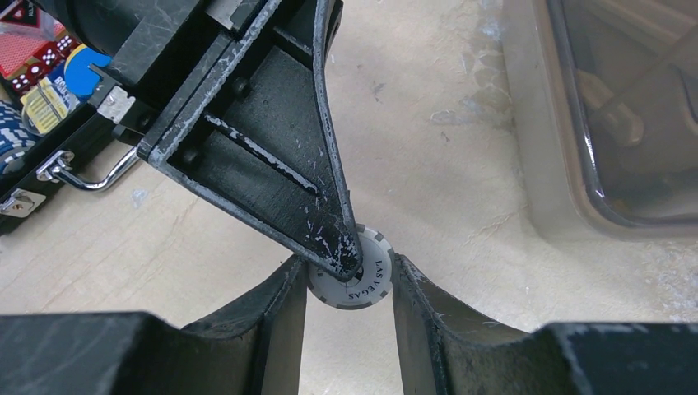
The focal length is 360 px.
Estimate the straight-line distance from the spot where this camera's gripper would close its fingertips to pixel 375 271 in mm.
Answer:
11

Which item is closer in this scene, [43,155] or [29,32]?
[43,155]

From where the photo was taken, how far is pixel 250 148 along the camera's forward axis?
0.12 metres

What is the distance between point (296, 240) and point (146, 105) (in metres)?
0.06

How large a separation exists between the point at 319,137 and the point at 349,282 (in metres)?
0.06

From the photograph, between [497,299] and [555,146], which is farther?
[497,299]

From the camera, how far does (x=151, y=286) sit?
29.6cm

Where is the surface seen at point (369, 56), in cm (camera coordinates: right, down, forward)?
(1.2, -12.9, 31.4)

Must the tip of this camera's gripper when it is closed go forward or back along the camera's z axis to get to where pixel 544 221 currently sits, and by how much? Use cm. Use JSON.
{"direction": "forward", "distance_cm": 7.5}

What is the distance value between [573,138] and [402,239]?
0.14 metres

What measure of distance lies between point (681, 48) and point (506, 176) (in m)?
0.16

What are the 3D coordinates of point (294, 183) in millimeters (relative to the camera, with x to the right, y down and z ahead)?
(-22, -7, 128)

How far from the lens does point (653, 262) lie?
240mm

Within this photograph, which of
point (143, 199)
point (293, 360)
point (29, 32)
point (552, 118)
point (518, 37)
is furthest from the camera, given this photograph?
point (29, 32)

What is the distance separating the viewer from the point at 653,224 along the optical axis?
138mm

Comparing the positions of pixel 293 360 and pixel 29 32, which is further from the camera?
pixel 29 32

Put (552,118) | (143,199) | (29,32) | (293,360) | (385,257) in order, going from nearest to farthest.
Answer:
1. (293,360)
2. (385,257)
3. (552,118)
4. (143,199)
5. (29,32)

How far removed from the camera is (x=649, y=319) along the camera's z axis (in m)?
0.23

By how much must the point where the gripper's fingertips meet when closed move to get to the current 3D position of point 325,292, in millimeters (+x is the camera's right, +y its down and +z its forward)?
(-11, 12, 2)

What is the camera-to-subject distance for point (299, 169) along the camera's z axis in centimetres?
12.9

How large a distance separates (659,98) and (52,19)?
0.48 metres

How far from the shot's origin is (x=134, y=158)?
321 millimetres

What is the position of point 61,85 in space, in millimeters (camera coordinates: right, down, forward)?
(-270, -107, 323)

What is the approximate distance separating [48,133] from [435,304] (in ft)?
1.17

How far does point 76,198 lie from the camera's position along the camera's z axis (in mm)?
329

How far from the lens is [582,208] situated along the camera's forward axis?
15.3 cm

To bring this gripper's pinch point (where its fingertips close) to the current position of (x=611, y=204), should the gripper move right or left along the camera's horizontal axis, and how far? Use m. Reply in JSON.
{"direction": "right", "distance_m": 0.105}
